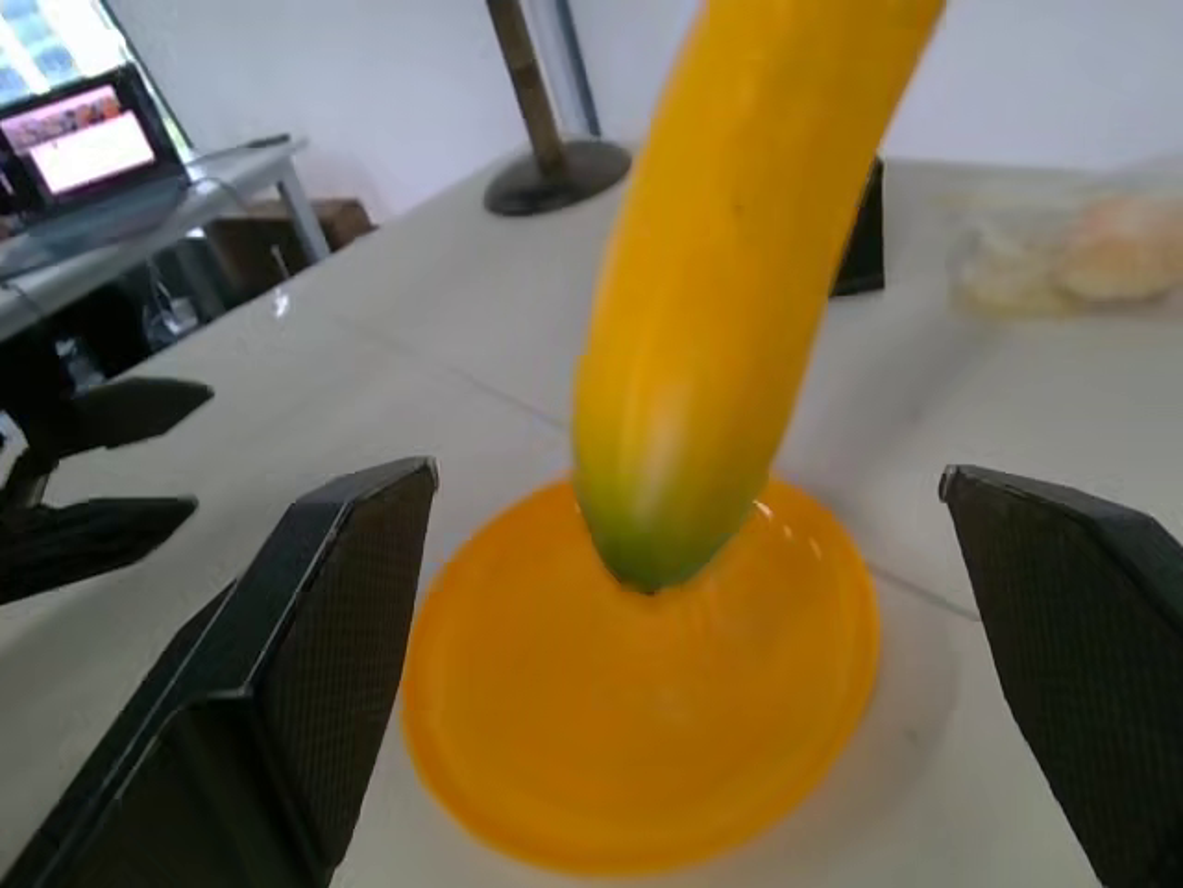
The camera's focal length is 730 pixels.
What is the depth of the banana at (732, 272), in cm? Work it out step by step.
Real span ≈ 2.4 cm
Endpoints: (616, 229), (823, 306)
Apparent span = √((823 - 616)² + (306 - 229)²) = 221 px
Distance = focal length × real span / apparent span = 730 × 2.4 / 221 = 7.9 cm
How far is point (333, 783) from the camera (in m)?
0.068
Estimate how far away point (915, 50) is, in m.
0.083
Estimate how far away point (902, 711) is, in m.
0.261
